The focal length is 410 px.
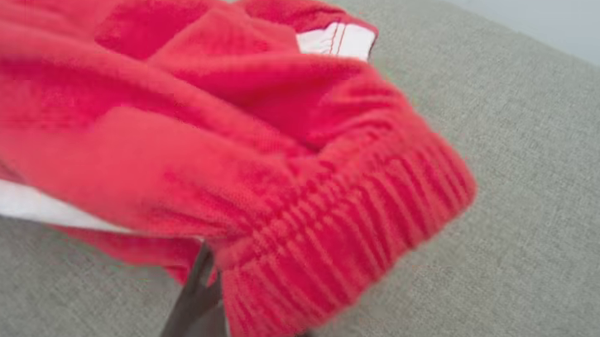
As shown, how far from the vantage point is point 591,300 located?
0.148 meters

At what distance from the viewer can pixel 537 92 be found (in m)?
0.225

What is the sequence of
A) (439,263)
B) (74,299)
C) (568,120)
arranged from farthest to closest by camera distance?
1. (568,120)
2. (439,263)
3. (74,299)

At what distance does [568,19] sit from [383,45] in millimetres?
265

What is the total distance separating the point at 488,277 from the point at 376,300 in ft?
0.137

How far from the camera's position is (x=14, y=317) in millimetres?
125

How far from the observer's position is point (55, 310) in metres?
0.127

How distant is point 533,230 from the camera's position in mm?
164

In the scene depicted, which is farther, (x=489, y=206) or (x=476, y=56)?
(x=476, y=56)

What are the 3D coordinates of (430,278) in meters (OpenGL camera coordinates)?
(0.045, -0.039, -0.146)

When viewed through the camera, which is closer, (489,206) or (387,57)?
(489,206)

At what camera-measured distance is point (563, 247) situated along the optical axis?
0.161 meters

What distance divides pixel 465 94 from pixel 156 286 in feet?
0.560

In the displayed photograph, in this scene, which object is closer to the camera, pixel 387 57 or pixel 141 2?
pixel 141 2

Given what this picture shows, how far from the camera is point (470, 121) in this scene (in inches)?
7.88

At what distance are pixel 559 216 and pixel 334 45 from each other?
0.113 m

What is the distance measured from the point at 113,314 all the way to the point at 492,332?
12.5 centimetres

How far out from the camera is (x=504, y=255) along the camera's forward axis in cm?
15.5

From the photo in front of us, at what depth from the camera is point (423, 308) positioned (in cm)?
13.9

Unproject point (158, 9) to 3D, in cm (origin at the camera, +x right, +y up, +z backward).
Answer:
(-5.6, 6.4, -15.9)

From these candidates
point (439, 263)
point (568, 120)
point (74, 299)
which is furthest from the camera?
point (568, 120)

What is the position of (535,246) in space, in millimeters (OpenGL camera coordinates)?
(87, -29, -159)

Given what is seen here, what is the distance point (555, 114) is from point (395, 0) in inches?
4.74
